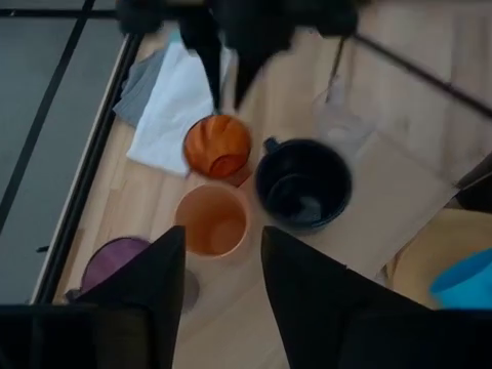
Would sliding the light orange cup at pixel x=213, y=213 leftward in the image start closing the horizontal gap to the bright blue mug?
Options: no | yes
no
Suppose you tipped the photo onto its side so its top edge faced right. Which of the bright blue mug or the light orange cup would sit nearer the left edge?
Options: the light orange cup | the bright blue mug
the bright blue mug
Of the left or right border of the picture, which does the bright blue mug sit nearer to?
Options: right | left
right
